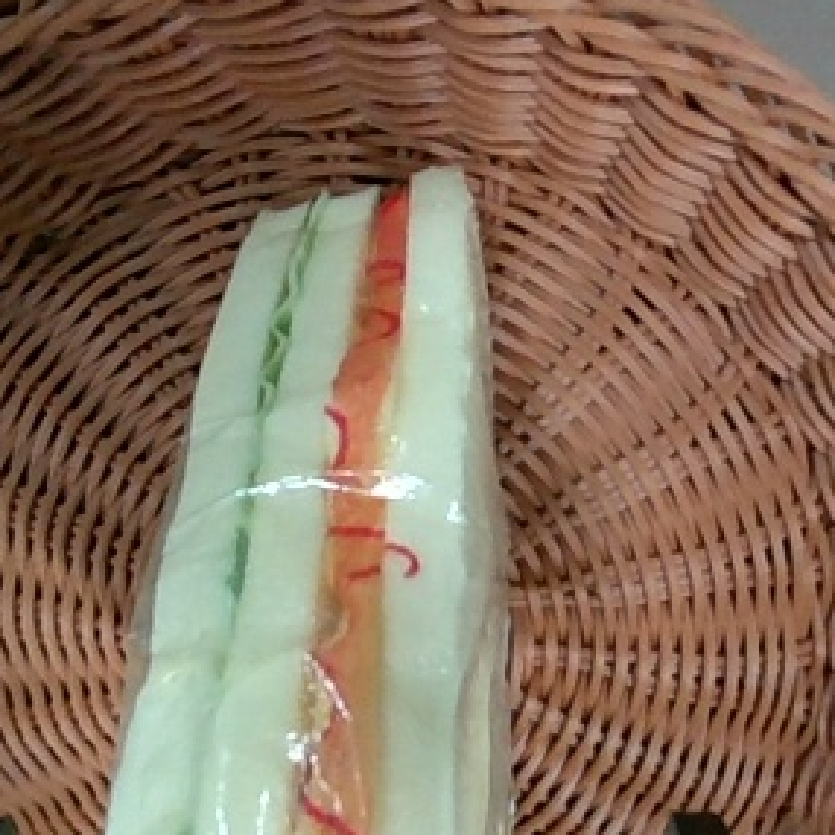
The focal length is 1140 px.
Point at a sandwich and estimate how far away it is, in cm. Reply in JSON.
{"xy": [322, 637], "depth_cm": 16.1}
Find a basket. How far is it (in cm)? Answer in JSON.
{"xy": [783, 404], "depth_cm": 24.3}
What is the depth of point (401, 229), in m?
0.213
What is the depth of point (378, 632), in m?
0.162
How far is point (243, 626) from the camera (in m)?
0.163
